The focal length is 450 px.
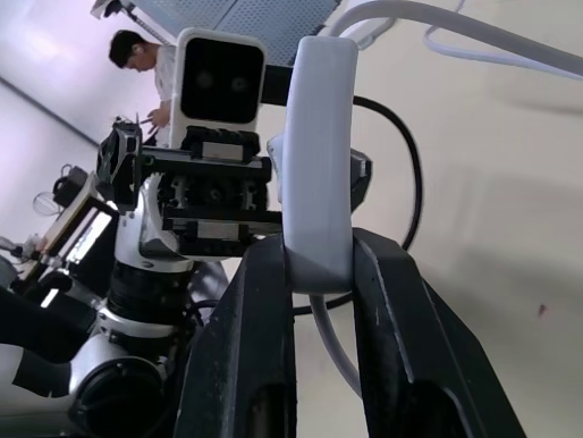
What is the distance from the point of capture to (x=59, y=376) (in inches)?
13.24

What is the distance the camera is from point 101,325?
347 millimetres

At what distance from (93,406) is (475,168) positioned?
320 millimetres

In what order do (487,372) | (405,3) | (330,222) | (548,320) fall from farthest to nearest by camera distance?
(548,320)
(405,3)
(330,222)
(487,372)

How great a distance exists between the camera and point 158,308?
0.335 metres

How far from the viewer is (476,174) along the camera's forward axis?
0.969 ft

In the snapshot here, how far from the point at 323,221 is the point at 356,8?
3.10 inches

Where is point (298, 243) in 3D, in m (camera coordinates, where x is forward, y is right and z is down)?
(0.089, 0.001, 0.005)

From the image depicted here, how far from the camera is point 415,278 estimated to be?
0.074m

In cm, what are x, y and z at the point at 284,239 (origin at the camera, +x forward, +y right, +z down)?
(9.0, -0.2, 0.4)

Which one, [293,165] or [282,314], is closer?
[282,314]

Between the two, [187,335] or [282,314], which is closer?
[282,314]

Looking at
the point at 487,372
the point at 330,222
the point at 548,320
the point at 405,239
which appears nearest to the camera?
the point at 487,372

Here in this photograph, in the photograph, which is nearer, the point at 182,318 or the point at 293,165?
the point at 293,165

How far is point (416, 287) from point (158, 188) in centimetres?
15.8

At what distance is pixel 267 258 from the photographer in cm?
8.0

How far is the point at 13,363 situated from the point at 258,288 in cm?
33.2

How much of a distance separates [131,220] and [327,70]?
0.808 ft

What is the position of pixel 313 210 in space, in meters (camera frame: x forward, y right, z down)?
(0.091, 0.004, -0.002)

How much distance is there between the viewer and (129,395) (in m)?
0.335

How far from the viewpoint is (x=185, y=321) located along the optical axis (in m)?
0.358

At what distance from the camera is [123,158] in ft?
0.636

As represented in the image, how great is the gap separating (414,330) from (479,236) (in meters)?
0.222
